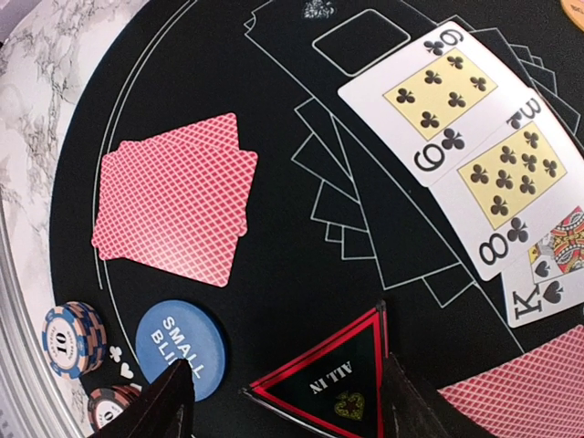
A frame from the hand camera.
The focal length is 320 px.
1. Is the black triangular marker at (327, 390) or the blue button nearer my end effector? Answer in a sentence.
The black triangular marker is the closer one.
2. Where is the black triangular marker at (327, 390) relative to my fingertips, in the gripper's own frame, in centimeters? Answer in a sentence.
Using the gripper's own axes, the move from the fingertips to the black triangular marker at (327, 390) is 1.6 cm right, 2.3 cm down and 0.9 cm forward.
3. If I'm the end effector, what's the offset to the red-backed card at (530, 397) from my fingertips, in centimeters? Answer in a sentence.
It needs 10.7 cm right, 2.5 cm down and 1.3 cm back.
